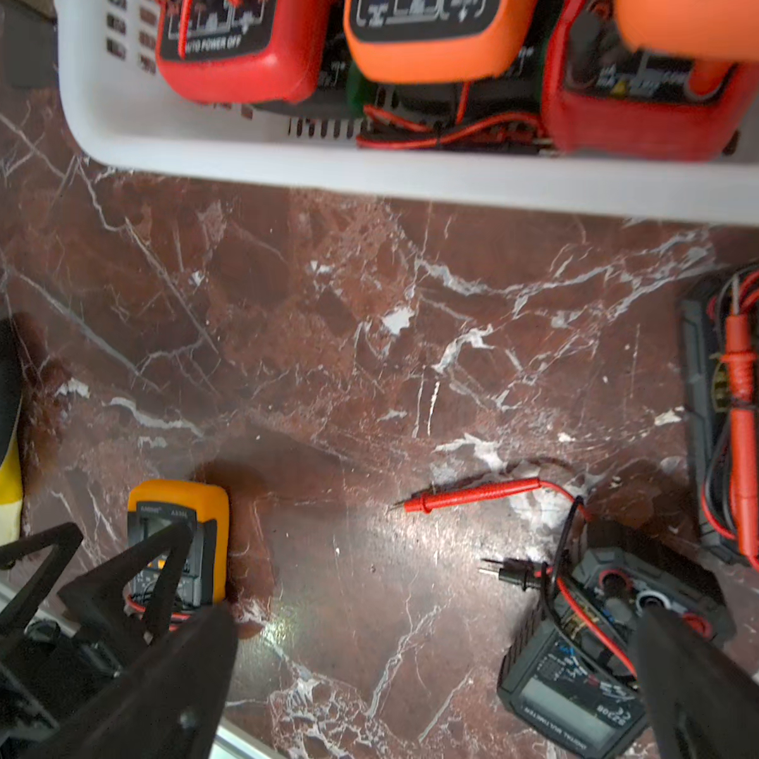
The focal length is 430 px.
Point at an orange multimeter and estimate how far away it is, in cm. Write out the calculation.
Location: (413, 40)
Edges: (348, 42), (523, 42)
Size in the image = 523 - 348 = 175 px
Real size ≈ 7.1 cm
Distance from the camera = focal length · real size / size in the image = 430 · 7.1 / 175 = 17.4 cm
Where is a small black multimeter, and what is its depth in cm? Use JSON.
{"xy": [586, 709], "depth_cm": 21.1}
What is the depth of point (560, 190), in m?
0.12
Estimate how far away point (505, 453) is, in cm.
24.8
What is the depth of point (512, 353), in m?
0.24
